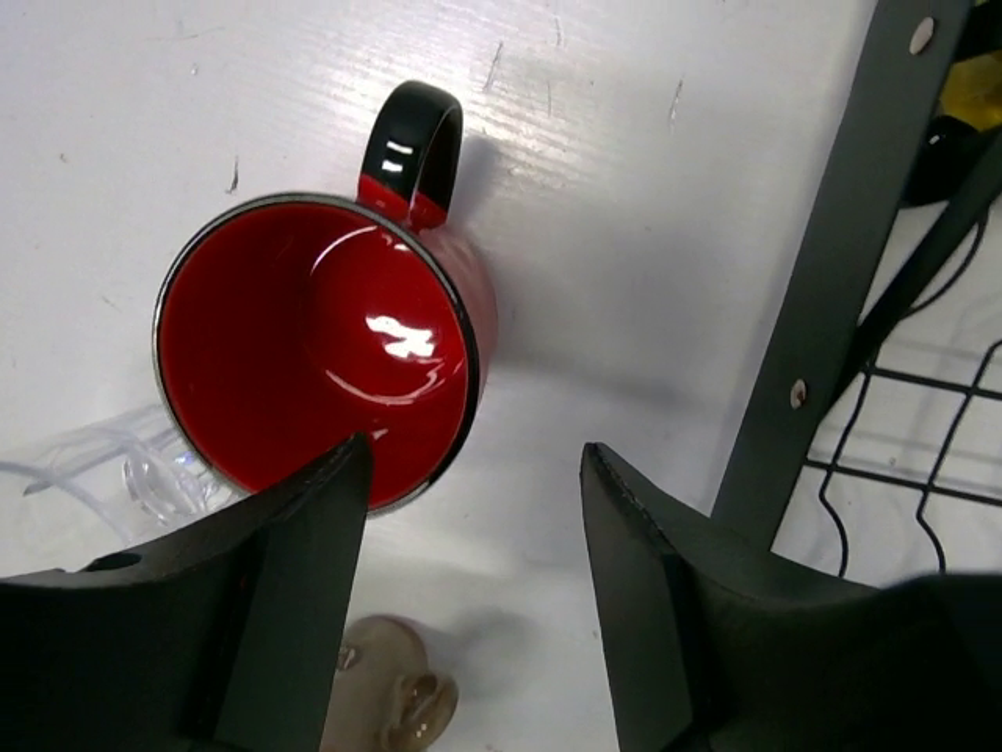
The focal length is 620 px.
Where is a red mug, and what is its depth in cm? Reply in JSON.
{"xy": [318, 320], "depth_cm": 23.9}
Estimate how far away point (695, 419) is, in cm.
24.1
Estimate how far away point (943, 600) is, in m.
0.035
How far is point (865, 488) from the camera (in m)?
0.238
